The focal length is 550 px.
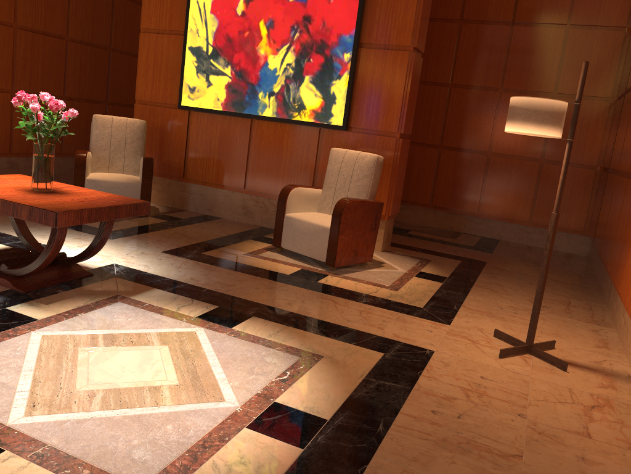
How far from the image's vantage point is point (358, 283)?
4.18 m

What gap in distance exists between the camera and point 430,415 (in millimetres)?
2316

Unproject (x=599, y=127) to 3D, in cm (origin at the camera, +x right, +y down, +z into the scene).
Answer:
(335, -103, 644)

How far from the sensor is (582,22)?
6.40 meters

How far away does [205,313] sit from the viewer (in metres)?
3.15

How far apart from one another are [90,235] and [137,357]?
238 centimetres

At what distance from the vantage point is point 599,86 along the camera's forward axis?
6.40m

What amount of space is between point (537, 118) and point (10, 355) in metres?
2.79

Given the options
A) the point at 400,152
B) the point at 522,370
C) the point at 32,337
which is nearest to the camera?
the point at 32,337

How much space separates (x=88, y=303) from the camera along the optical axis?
3.07 m

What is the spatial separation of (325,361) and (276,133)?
133 inches

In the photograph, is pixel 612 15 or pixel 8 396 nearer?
pixel 8 396

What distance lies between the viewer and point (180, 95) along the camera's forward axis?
6.02 meters

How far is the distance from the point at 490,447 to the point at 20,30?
7181 millimetres

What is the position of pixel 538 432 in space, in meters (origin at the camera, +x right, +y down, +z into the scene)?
(0.94, 0.91, 2.29)

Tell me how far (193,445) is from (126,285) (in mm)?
1774

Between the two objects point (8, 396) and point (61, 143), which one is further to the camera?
point (61, 143)

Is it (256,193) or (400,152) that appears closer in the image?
(400,152)

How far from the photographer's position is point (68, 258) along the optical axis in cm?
350

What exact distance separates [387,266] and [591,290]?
1.88 meters

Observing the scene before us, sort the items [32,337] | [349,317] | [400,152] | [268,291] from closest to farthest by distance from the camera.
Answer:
[32,337] < [349,317] < [268,291] < [400,152]

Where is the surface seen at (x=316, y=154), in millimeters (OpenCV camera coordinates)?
(9, -613, 5536)

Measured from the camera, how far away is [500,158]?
6.91m
